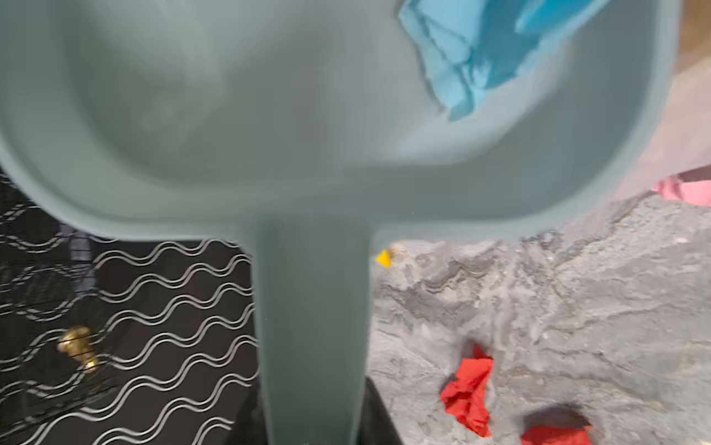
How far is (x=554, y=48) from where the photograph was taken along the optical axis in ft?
0.245

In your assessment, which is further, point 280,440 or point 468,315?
point 468,315

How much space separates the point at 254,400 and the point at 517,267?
347mm

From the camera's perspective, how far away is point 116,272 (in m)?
0.494

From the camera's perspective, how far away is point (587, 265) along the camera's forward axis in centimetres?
34.3

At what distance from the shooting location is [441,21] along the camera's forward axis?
77 mm

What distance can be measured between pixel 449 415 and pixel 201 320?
14.26 inches

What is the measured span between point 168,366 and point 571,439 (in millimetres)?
464

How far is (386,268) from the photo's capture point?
474 millimetres

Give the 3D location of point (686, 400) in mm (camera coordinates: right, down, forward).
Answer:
(245, 122, 318)

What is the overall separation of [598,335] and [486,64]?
34.0 cm

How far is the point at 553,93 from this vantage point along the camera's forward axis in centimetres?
7.6

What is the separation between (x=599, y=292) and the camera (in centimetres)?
34.1

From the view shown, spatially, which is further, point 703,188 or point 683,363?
point 683,363

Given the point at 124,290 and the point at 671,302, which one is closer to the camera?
the point at 671,302

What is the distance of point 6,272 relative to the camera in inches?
15.95

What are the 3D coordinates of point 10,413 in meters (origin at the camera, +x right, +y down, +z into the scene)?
(-0.364, 0.188, 0.372)
